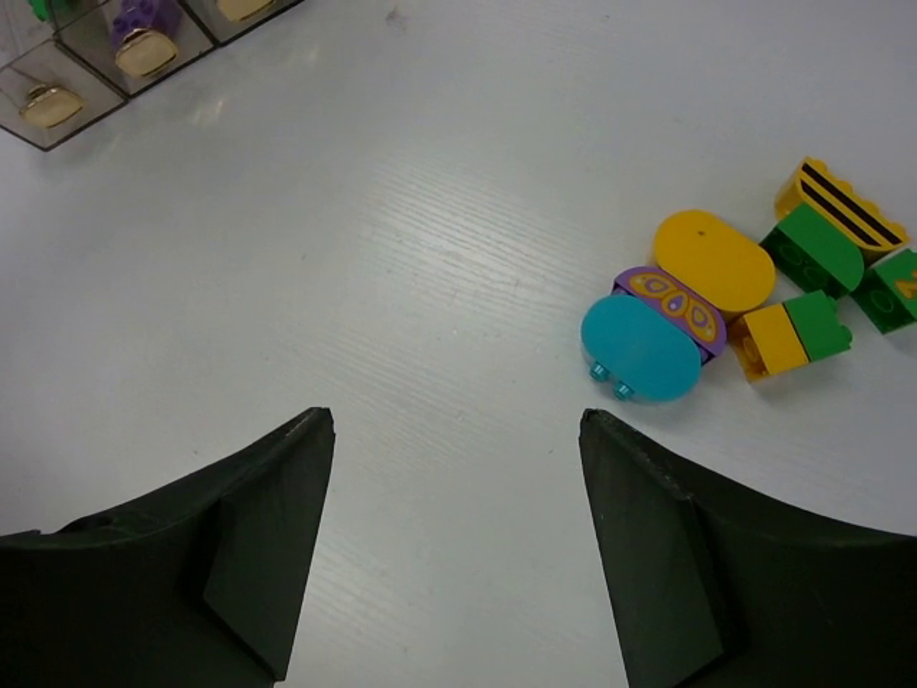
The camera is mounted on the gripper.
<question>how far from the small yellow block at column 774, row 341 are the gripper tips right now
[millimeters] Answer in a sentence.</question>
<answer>The distance from the fingertips to the small yellow block at column 774, row 341 is 194 millimetres.</answer>
